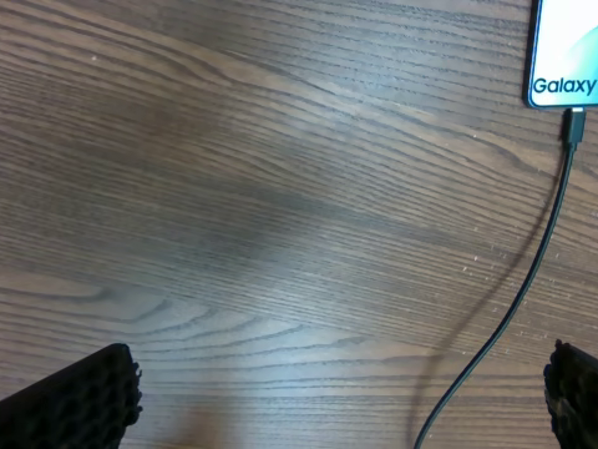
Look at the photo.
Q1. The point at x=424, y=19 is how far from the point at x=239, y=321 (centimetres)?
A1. 22.9

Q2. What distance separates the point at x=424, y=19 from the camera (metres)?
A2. 0.234

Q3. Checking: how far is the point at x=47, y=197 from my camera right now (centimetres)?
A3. 25.8

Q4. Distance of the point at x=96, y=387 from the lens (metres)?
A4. 0.081

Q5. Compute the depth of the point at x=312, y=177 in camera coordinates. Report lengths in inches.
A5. 10.3

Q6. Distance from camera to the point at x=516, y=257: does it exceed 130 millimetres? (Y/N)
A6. Y

